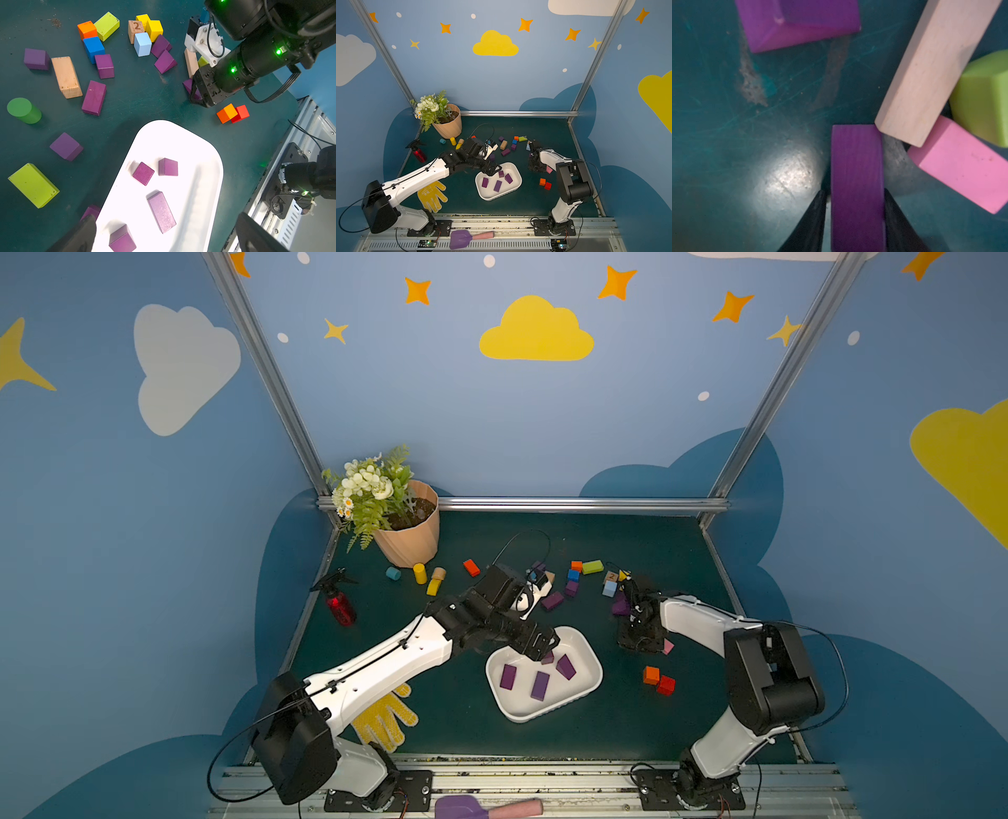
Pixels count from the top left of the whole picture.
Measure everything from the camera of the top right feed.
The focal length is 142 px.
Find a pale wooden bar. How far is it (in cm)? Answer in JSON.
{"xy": [931, 66], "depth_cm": 6.3}
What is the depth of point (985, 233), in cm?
11.0
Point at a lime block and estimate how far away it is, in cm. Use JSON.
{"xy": [1006, 98], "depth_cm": 5.3}
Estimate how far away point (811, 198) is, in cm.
9.6
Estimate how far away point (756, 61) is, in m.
0.074
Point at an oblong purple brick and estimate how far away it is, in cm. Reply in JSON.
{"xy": [858, 165], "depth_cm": 8.1}
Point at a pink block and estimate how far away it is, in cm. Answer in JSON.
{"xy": [964, 165], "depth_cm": 7.6}
